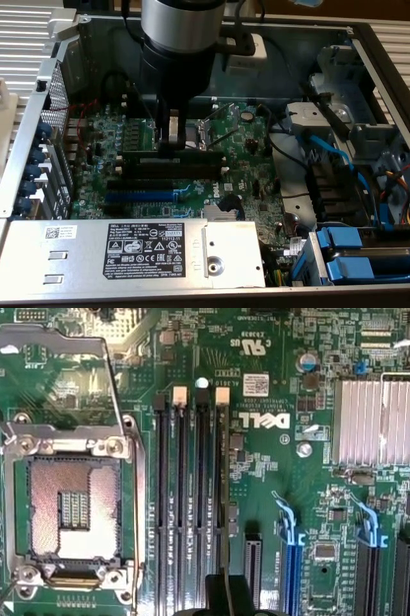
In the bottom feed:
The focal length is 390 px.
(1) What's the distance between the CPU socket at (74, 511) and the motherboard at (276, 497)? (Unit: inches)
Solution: 4.3 in.
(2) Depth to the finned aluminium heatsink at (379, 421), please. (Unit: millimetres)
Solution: 192 mm.
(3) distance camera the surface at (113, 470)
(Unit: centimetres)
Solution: 20.5 cm.
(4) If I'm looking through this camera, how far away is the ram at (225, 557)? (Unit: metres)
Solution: 0.211 m.
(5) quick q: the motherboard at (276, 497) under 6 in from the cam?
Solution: No.
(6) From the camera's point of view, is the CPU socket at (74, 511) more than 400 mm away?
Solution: No.
